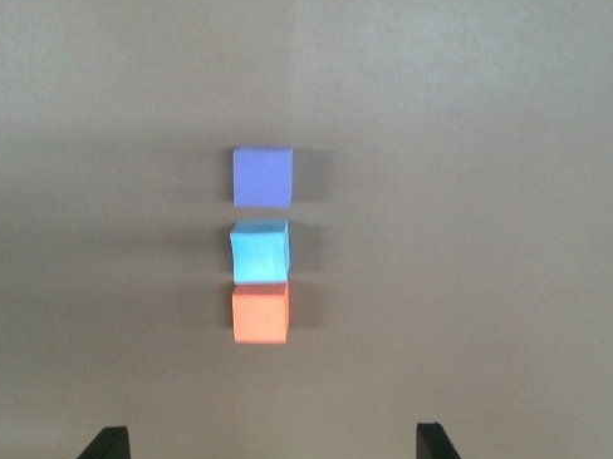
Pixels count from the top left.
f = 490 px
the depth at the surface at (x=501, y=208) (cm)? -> 59.0 cm.
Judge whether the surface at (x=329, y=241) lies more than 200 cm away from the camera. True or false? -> False.
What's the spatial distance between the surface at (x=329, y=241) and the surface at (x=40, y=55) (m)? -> 0.400 m.
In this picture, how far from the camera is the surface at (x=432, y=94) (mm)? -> 557 mm.
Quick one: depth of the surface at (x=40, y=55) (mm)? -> 564 mm.
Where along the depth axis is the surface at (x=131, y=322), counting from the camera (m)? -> 0.655 m.
